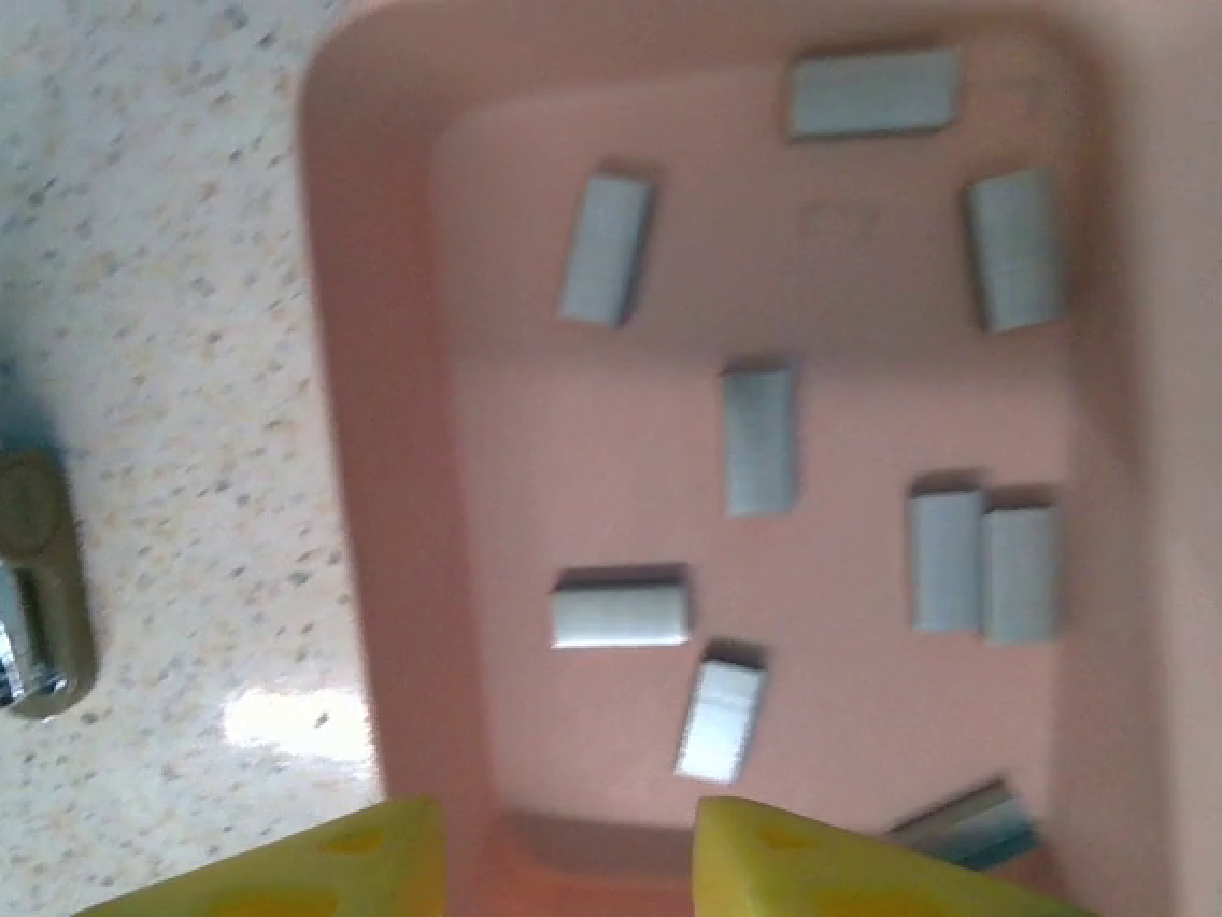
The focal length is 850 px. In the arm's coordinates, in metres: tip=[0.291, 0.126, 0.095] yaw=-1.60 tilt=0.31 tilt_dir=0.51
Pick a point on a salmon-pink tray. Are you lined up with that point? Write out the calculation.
Salmon-pink tray: pixel (401, 431)
Going straight down, the gripper lands at: (628, 617)
Gap right in the picture ≈ -0.039 m
Gap up in the picture ≈ 0.039 m
Picture right, in the arm's axes = (cos(yaw), sin(yaw)) = (cos(-1.60), sin(-1.60)) = (-0.029, -1.000)
Picture up, in the arm's axes = (-sin(yaw), cos(yaw)) = (1.000, -0.029)
Move = gap right · picture right + gap up · picture up = -0.039 · (-0.029, -1.000) + 0.039 · (1.000, -0.029) = (0.040, 0.038) m
New position = tip + move = (0.291, 0.126) + (0.040, 0.038) = (0.331, 0.164) m
Distance to move = √(0.040² + 0.038²) = 0.055 m
Lined up (within 0.02 m)? 0.055 ≥ 0.02, so no
